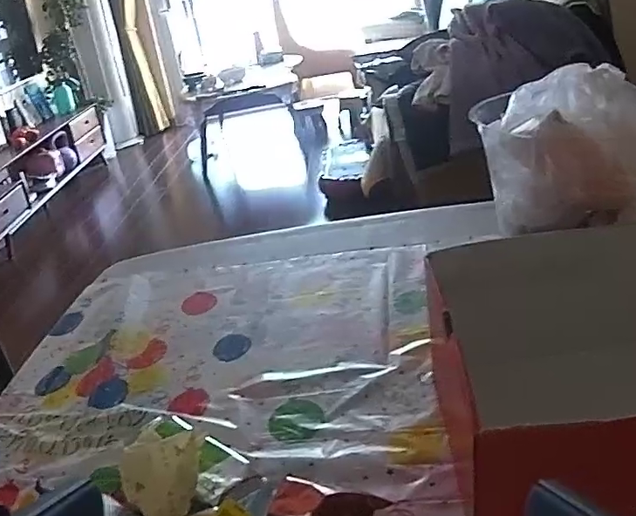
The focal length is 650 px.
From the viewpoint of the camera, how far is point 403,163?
2.275 m

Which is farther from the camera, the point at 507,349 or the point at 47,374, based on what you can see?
the point at 47,374

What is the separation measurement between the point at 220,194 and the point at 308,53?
1.660 metres

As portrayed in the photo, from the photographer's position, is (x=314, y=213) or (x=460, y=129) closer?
(x=460, y=129)

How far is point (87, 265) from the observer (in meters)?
3.051

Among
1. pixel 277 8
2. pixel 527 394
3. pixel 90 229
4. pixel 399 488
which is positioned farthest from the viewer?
pixel 277 8

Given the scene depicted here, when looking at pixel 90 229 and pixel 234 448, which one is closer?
pixel 234 448

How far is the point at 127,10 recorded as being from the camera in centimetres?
468.0

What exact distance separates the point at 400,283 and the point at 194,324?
0.220m

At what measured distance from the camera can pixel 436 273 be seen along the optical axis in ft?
1.608

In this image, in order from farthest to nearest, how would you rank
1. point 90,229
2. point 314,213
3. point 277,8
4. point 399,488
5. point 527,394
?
point 277,8, point 90,229, point 314,213, point 527,394, point 399,488

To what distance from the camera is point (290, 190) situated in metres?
3.445

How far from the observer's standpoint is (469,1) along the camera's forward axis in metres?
3.619

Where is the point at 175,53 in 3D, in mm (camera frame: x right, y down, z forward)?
(-1109, -1629, 4875)

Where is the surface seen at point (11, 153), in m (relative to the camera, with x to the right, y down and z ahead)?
(-1.793, -0.652, 3.507)

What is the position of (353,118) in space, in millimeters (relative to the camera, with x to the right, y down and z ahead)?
(225, -895, 4080)

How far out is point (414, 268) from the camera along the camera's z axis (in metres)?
0.704

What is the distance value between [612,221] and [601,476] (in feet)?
1.315

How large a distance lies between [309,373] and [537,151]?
30.9 centimetres

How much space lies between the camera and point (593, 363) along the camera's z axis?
492 mm

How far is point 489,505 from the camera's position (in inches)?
12.45

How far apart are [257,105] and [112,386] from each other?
329.0 cm

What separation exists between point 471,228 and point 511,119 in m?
0.176
